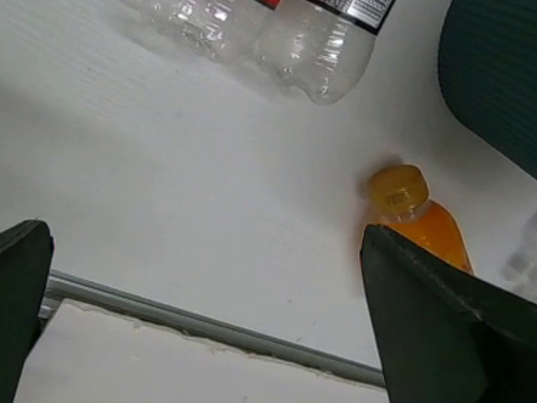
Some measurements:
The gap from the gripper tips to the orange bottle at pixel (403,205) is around 272 millimetres.
